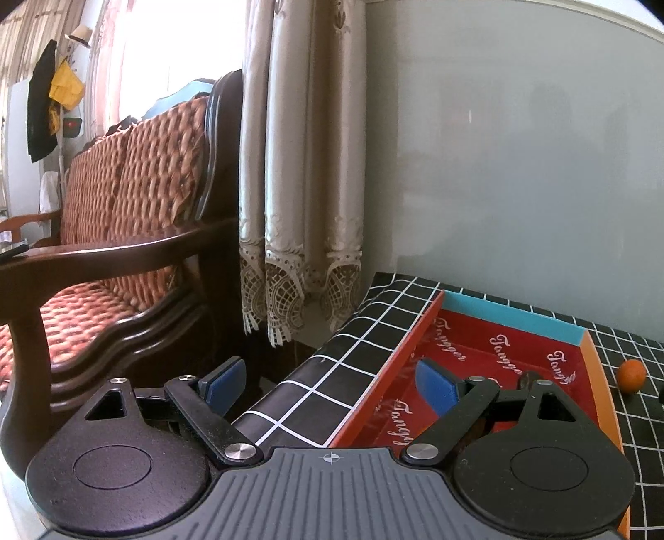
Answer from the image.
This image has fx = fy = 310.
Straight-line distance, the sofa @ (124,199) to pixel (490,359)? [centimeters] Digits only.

90.7

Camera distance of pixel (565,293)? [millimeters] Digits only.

396

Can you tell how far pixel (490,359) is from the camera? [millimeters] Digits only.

282

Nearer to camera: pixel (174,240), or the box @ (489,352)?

box @ (489,352)

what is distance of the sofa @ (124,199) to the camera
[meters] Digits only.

0.697

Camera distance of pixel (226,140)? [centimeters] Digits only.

51.8

